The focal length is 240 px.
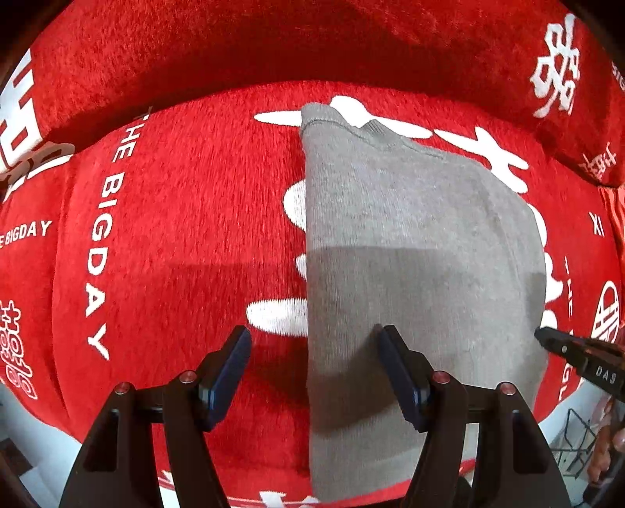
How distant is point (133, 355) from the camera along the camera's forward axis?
0.515 ft

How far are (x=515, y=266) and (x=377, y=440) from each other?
0.546 ft

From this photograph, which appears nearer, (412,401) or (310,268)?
(412,401)

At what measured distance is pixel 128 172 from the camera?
19.3 centimetres

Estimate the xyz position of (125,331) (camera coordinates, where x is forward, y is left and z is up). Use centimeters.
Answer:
(16.0, 16.8, -5.9)

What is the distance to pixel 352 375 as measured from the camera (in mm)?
118

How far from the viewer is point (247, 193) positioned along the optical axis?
0.19 metres

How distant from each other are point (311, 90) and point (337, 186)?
0.17 metres

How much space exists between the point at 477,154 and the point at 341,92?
182mm

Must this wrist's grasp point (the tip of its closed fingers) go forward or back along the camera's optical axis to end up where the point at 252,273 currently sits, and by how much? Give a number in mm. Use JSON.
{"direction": "forward", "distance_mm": 46}

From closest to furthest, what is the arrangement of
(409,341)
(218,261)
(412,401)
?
(412,401)
(409,341)
(218,261)

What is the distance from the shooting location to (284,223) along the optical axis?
0.613 ft

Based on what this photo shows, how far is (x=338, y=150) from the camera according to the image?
0.493 feet

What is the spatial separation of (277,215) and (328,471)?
189 millimetres

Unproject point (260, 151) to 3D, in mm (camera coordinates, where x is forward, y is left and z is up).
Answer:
(200, 49, 104)

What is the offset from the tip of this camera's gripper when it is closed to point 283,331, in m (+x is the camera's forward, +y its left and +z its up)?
(0.040, 0.022, -0.014)

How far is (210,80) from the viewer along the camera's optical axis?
0.20 m

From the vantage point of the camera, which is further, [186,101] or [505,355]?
[186,101]

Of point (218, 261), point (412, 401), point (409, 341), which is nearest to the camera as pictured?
point (412, 401)

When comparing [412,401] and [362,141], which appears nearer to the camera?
[412,401]

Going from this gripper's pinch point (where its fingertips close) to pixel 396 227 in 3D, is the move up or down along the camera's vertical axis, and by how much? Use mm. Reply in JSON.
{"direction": "up", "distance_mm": 57}

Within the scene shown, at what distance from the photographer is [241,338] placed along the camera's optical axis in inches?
4.19

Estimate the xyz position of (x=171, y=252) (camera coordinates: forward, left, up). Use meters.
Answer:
(0.177, 0.120, 0.011)

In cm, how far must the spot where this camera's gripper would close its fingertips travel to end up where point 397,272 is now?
5.6

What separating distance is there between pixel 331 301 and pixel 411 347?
5.3 cm

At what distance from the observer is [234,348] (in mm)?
97

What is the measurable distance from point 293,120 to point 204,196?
4.53 inches
